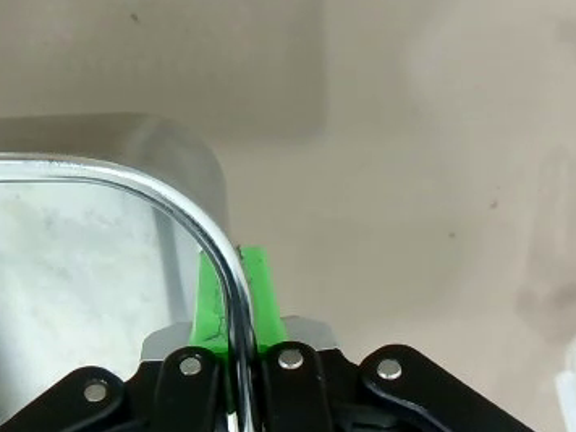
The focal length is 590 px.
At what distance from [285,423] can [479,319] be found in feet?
0.849

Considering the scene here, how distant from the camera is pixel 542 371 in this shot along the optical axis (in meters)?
0.352

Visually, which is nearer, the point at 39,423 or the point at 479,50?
the point at 39,423

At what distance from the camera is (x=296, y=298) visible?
12.26 inches

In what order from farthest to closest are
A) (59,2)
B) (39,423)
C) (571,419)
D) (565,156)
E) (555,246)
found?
1. (555,246)
2. (565,156)
3. (571,419)
4. (59,2)
5. (39,423)

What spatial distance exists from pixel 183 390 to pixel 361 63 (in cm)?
18.5

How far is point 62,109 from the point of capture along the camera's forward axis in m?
0.253

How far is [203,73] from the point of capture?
0.821ft

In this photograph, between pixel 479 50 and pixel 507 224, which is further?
pixel 507 224

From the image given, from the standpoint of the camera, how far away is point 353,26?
0.796 ft

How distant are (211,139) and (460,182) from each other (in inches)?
4.81

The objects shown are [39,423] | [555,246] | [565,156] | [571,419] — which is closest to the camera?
[39,423]

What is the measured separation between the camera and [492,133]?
0.270 m

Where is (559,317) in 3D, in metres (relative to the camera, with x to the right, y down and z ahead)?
(0.165, 0.064, 0.330)

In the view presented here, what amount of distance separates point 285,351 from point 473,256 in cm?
21.5

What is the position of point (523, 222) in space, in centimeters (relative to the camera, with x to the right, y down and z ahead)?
(12.4, 0.5, 29.5)

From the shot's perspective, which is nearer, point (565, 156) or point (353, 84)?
point (353, 84)

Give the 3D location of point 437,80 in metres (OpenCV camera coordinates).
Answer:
(0.068, -0.060, 0.256)

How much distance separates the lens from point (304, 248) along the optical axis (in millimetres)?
296

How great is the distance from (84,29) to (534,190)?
0.759ft

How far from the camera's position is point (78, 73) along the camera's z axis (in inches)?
9.72

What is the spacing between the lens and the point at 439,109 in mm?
262

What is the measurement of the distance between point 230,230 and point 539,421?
0.267 metres
